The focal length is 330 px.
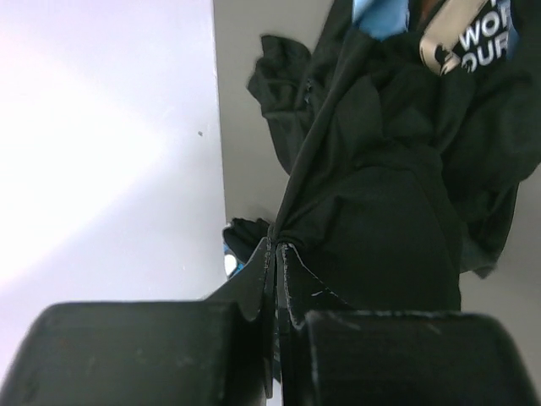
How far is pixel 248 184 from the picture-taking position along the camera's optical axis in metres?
0.54

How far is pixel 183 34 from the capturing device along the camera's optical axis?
0.46 m

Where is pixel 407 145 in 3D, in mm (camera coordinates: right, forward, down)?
(86, 212, -37)

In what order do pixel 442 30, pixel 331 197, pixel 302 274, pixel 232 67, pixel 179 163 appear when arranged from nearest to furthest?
pixel 302 274, pixel 331 197, pixel 442 30, pixel 232 67, pixel 179 163

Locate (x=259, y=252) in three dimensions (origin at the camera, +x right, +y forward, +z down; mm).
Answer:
(-6, 123, 18)

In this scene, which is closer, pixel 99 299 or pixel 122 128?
pixel 122 128

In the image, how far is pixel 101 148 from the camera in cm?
44.0

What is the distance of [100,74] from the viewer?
1.337 ft

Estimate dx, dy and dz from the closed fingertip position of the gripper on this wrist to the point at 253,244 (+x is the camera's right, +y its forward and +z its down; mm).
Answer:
(-31, 309, 38)

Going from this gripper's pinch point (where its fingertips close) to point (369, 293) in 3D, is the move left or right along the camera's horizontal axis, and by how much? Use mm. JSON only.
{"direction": "right", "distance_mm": 47}

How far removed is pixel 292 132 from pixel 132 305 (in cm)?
34.5

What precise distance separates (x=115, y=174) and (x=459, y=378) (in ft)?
1.64

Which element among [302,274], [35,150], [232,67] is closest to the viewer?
[302,274]

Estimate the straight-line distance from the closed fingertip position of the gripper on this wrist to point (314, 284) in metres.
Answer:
0.06

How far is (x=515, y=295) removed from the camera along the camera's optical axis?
291mm

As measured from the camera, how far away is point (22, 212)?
0.40 metres

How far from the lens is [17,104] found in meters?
0.36

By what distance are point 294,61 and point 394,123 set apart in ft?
0.66

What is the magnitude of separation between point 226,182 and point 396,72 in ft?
1.34

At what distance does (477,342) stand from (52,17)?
0.47m

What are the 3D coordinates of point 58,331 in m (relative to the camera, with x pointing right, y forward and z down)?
(-0.022, 0.033, 0.013)

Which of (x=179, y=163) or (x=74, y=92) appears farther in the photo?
(x=179, y=163)

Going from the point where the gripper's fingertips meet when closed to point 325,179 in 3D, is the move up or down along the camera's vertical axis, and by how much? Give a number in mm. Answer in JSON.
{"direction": "up", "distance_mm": 32}

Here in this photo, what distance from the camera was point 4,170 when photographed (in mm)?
376

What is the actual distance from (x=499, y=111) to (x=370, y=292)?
167 mm

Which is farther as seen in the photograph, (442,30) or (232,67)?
(232,67)

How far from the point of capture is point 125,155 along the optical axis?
0.46m
